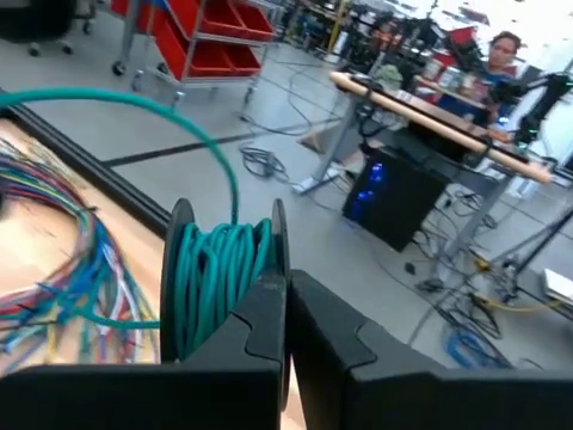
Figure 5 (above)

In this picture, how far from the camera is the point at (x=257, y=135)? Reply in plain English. I'd say 324 centimeters.
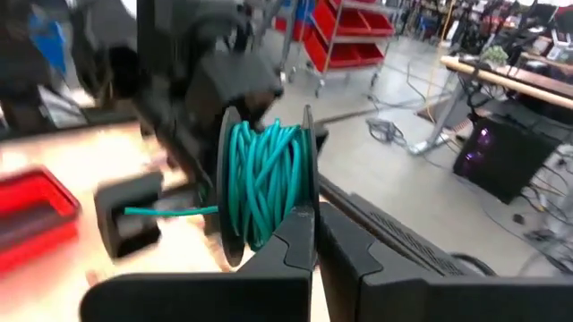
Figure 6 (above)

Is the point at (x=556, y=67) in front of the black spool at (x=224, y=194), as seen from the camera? no
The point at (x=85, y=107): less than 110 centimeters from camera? yes
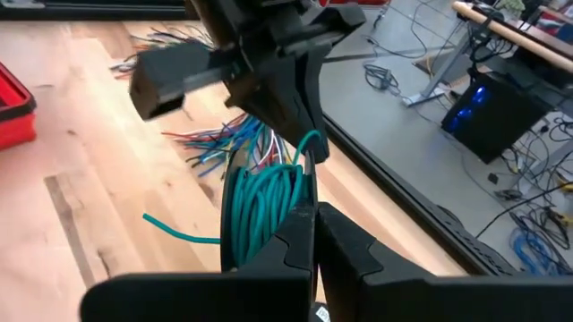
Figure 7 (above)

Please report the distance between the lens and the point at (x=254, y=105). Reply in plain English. 21 centimeters, roughly.
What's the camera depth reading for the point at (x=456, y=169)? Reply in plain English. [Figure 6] 230 centimeters or so.
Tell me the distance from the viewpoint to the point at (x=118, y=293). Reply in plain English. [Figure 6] 3 centimeters.
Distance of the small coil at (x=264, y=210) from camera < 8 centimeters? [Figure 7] no
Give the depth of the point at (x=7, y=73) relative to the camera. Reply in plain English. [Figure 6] Roughly 43 centimeters.
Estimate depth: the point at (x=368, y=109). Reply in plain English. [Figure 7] Maybe 217 centimeters.
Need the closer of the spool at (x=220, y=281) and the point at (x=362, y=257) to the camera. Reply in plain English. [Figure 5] The spool at (x=220, y=281) is closer to the camera.
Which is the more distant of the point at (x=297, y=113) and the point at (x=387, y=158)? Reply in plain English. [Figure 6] The point at (x=297, y=113) is more distant.
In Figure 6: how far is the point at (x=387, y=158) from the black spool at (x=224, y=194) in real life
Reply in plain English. Around 234 centimeters, point to point.
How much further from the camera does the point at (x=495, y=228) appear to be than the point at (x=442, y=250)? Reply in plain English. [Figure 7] By about 128 centimeters.
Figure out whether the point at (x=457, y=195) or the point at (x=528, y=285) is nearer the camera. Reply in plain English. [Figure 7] The point at (x=528, y=285) is closest.
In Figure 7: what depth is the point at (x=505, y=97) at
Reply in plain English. I'd estimate 192 centimeters.
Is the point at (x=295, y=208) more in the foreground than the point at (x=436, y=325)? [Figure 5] no
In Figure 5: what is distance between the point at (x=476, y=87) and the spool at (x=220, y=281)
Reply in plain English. About 237 centimeters apart.
